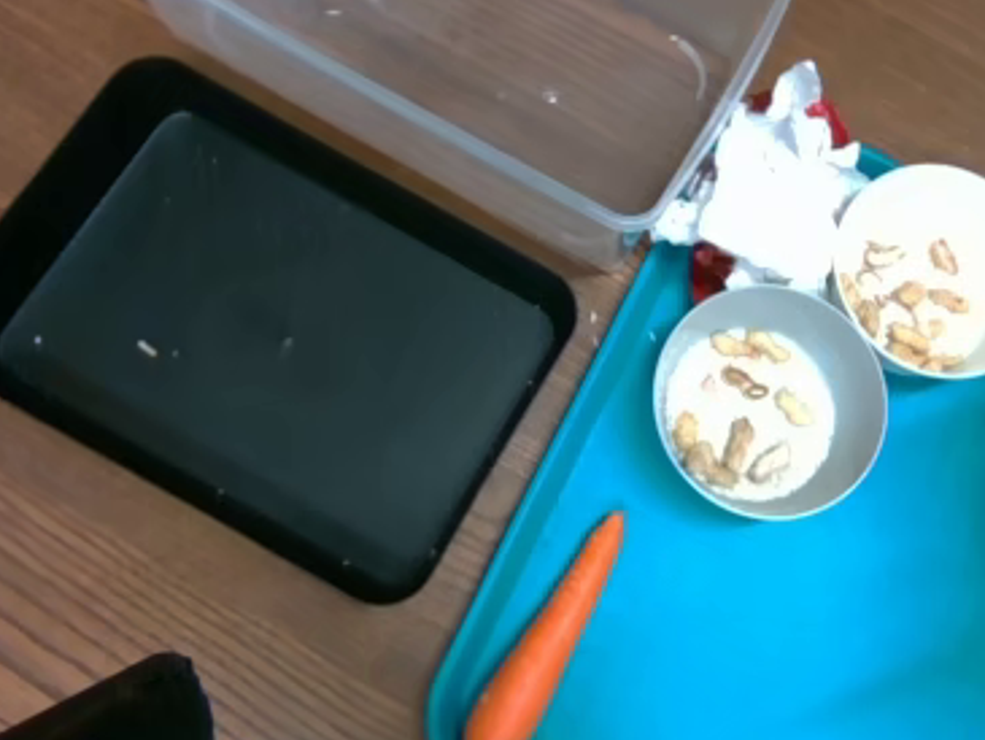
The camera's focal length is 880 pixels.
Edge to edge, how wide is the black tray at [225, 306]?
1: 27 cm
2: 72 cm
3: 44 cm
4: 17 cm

1

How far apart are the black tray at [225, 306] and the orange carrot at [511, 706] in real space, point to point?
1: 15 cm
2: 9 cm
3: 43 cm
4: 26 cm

4

